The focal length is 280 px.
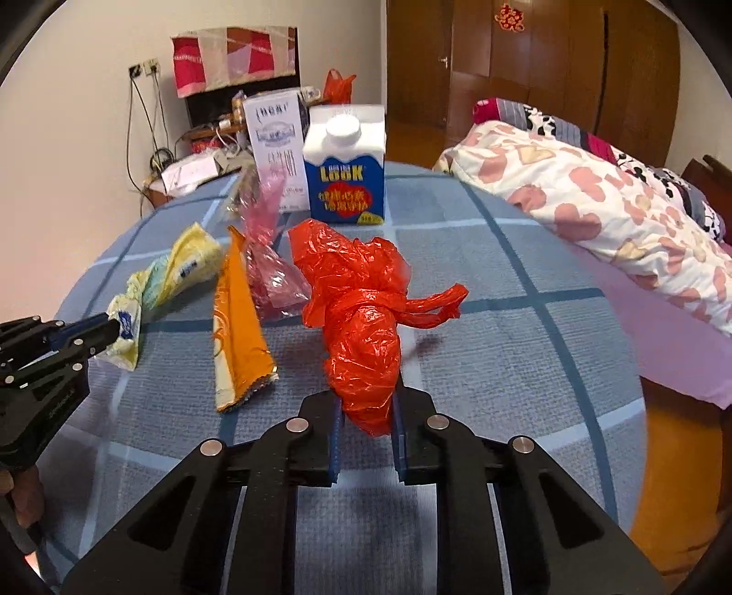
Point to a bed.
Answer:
(608,205)

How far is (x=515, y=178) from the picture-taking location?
0.510m

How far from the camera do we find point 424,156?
223.3 cm

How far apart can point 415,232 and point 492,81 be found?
3090 millimetres

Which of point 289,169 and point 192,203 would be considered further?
point 192,203

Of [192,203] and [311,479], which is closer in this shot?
[311,479]

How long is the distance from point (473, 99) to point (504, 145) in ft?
8.054

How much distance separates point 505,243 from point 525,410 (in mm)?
158

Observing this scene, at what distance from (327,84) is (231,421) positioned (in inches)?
84.18

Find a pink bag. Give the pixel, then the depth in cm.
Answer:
[269,260], 19.0 cm

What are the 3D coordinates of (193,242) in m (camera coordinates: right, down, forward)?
(-0.132, -0.046, 0.190)

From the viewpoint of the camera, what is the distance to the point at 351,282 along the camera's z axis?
117 millimetres

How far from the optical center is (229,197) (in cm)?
32.2

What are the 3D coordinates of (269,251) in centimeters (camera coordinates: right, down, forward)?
(-6.8, -3.7, 19.7)

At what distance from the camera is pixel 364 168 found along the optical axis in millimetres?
230

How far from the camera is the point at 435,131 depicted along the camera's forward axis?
9.800ft

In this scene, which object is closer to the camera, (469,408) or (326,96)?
(469,408)

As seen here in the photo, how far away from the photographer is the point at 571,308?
0.175 meters

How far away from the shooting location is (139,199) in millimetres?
1031

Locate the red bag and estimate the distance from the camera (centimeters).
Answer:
(362, 321), 10.6 centimeters

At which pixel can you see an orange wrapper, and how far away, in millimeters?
(237, 330), 154 millimeters
